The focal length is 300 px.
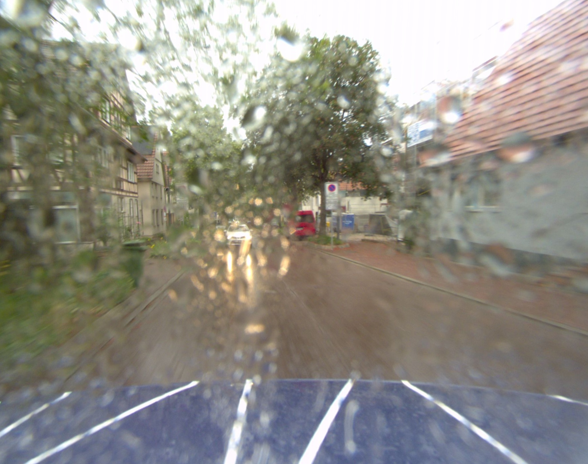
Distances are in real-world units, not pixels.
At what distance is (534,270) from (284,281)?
570 centimetres

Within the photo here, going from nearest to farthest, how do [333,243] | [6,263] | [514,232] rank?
[6,263]
[514,232]
[333,243]

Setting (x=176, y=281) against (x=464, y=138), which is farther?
(x=464, y=138)

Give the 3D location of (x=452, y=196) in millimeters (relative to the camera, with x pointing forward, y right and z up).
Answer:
(10574, 4922, 1130)

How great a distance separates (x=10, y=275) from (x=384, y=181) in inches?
645

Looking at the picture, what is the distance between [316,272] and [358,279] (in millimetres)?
1577

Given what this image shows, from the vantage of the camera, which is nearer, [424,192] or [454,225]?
[454,225]

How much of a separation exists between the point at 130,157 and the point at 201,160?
23.4ft

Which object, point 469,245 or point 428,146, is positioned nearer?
point 469,245

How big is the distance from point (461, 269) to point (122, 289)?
9286 mm

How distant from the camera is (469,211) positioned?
9931 millimetres

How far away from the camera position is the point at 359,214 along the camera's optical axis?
3541cm

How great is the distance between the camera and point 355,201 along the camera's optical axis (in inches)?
1505

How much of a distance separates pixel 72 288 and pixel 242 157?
20585 millimetres

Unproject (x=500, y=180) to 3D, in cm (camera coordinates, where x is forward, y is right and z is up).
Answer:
(861, 514, 133)

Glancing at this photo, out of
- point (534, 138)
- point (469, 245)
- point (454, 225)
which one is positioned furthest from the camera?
point (454, 225)

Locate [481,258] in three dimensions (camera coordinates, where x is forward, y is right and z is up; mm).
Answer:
(9291, 5063, -719)

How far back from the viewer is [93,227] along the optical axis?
11.7m

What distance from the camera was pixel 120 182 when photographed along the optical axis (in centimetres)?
1619

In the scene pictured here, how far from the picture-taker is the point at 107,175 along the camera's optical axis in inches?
547

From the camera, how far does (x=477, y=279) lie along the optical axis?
845cm

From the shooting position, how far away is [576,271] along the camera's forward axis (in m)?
6.82

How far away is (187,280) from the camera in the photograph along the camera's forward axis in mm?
8642
